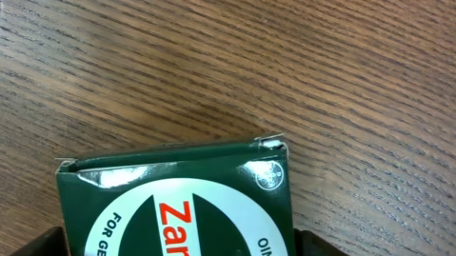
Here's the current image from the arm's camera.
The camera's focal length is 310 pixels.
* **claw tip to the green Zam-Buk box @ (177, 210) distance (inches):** 0.9
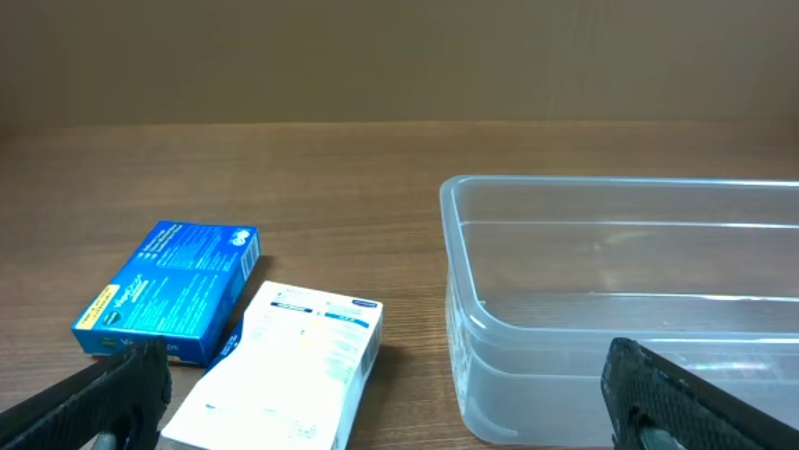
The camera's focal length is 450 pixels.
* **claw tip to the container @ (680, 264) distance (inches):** 12.6
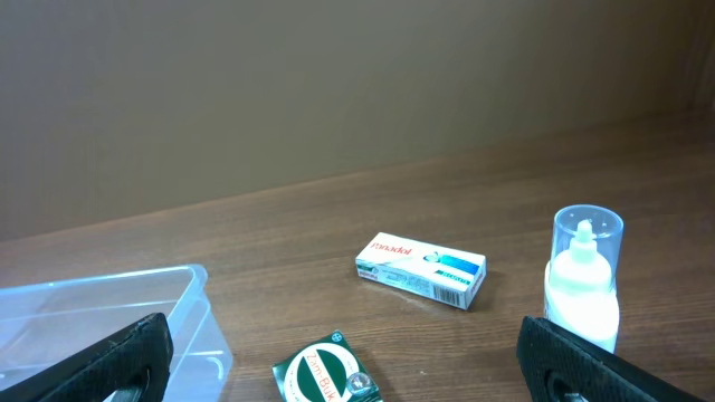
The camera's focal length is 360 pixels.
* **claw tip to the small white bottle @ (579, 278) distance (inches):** 5.6
